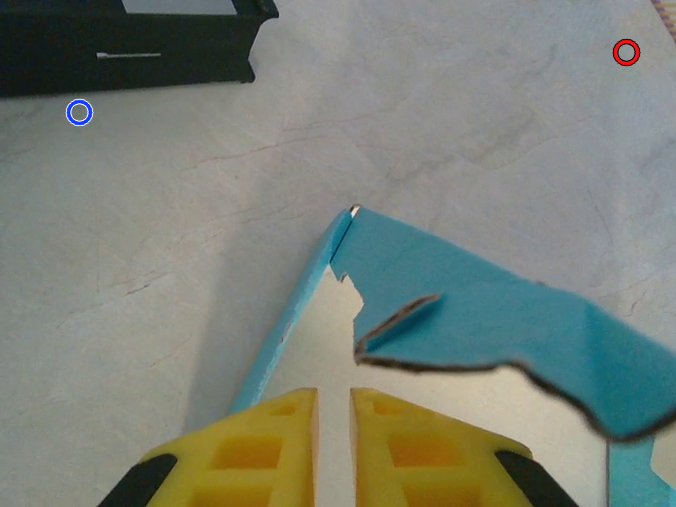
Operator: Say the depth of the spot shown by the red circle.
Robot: 0.404 m
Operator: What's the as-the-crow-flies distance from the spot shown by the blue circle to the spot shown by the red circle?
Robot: 0.481 m
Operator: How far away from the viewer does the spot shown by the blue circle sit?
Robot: 0.165 m
